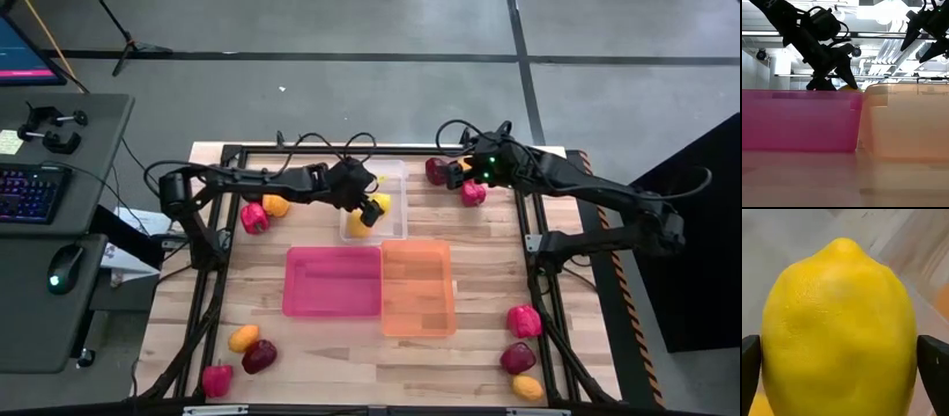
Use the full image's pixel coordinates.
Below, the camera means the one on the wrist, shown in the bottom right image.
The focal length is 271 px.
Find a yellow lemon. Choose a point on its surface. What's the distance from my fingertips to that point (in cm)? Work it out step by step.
Where the fingertips would meet: at (842, 349), depth ~ 11.0 cm
Yellow lemon: at (839, 342), depth ~ 8.9 cm
Ahead = object depth - fingertip depth = 8.9 - 11.0 = -2.1 cm
Right of the fingertips ~ -0.3 cm
Down from the fingertips ~ -0.6 cm
Straight-line distance = sqrt(ahead**2 + right**2 + down**2) = sqrt((-2.1)**2 + (-0.3)**2 + (-0.6)**2) = 2.2 cm
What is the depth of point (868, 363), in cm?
9.0
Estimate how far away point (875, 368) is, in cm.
9.0
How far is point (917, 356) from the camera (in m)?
0.10
